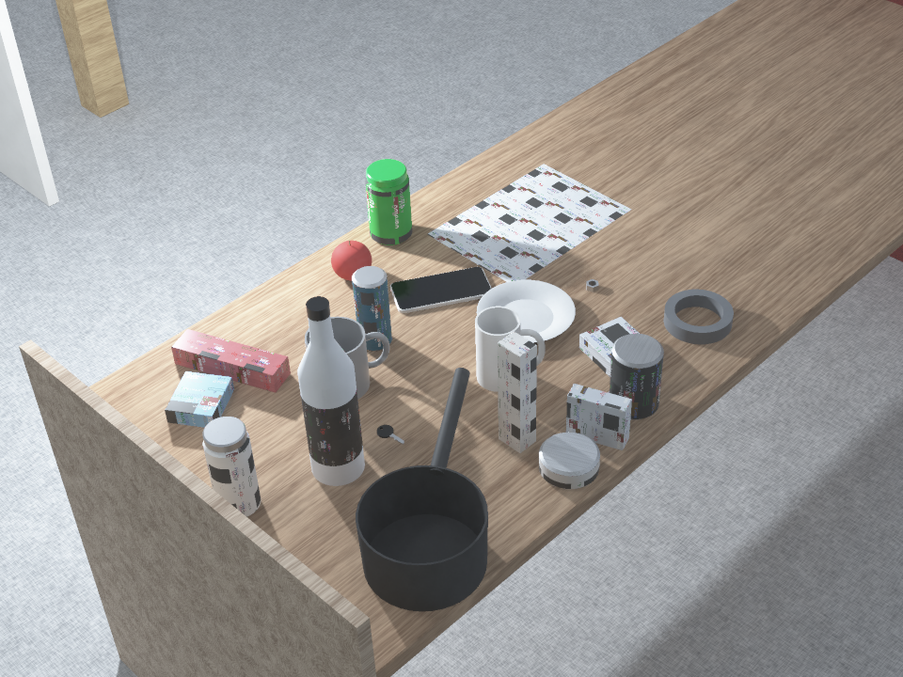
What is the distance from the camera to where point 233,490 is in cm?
181.7

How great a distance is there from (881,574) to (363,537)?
125.6cm

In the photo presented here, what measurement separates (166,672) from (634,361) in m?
0.97

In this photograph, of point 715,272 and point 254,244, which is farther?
point 254,244

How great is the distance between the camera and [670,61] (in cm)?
276.1

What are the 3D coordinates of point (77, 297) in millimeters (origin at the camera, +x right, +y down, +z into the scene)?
(-897, -98, 3250)

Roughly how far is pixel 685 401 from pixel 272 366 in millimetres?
620

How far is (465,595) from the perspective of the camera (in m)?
1.74

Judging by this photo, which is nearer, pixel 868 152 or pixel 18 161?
pixel 868 152

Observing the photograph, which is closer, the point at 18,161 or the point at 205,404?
the point at 205,404

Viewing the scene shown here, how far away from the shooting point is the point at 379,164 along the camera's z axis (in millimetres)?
2271

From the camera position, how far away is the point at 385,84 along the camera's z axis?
3957 millimetres

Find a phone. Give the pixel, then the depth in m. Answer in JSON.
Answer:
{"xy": [439, 290], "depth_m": 2.213}

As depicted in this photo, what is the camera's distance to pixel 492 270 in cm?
226.1

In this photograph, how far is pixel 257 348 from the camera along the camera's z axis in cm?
207.6

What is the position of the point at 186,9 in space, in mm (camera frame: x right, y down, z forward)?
(-851, -1056, 4350)

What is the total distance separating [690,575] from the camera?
2.55m

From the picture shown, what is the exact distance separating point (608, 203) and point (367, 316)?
1.838 feet

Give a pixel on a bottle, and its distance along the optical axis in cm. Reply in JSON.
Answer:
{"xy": [329, 402], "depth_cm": 179.8}
